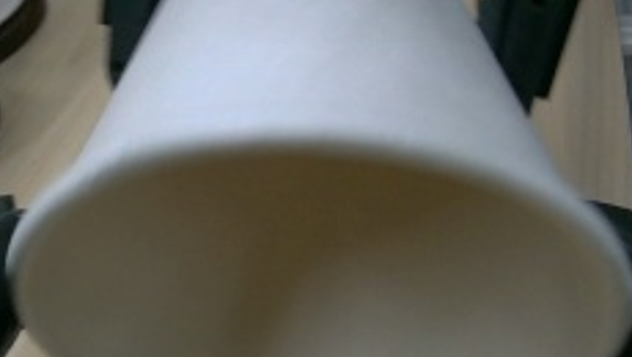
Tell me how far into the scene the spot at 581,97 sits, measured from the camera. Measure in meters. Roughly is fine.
0.24 meters
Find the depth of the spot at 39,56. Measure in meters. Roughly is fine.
0.31 meters
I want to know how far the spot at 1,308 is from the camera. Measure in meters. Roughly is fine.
0.07 meters
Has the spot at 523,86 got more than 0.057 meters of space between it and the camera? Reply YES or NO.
YES
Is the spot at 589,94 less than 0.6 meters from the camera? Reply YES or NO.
YES
